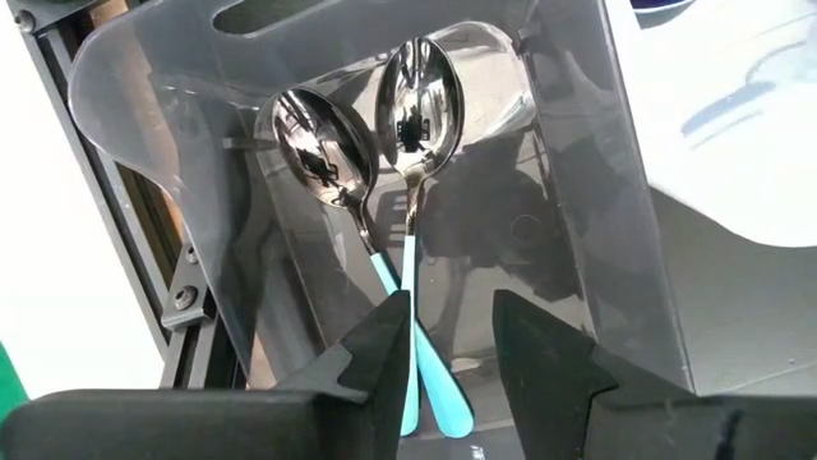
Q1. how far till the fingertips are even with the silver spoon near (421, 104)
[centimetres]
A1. Moving straight along its axis, the tool tip reaches the level of the silver spoon near (421, 104) after 7.8 centimetres.

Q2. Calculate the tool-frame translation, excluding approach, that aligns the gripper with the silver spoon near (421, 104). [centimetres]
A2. In the tool frame, pointing the fingers straight at the silver spoon near (421, 104) calls for a shift of 0.7 centimetres to the left and 4.8 centimetres up.

